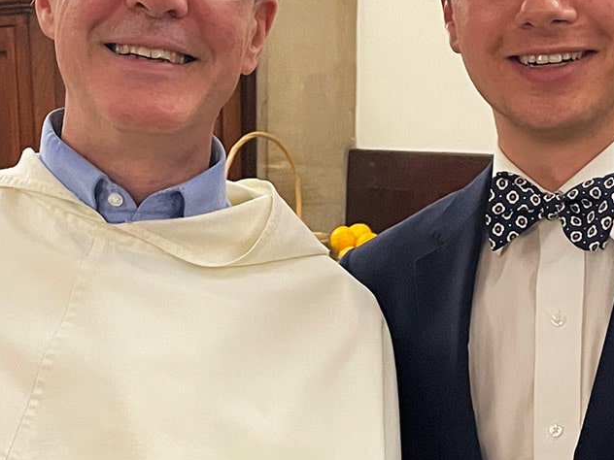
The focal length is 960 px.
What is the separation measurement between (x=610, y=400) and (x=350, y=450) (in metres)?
0.38

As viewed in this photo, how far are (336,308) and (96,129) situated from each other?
0.45m

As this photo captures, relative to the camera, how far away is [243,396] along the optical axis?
4.52 ft

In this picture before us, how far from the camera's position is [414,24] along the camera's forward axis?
416 centimetres

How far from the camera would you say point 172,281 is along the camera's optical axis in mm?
1402

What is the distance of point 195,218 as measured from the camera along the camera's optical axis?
4.72 feet

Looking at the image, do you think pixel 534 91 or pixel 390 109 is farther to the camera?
pixel 390 109

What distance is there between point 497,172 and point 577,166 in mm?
131

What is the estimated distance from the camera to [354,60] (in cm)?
448

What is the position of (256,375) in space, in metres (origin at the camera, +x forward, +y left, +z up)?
(1.41, 0.07, -0.21)

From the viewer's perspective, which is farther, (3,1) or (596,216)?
(3,1)

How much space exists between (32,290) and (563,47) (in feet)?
2.62

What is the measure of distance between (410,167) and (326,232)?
2.08 feet

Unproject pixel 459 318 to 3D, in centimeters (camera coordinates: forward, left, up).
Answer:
(146, -23, -13)

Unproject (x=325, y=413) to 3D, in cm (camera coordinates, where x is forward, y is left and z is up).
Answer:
(142, -3, -27)

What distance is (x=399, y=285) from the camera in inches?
62.9

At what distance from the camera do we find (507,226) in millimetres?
1430

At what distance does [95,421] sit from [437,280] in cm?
57

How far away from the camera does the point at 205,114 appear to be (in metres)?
1.39

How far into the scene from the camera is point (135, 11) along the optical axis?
131 cm

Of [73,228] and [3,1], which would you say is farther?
[3,1]
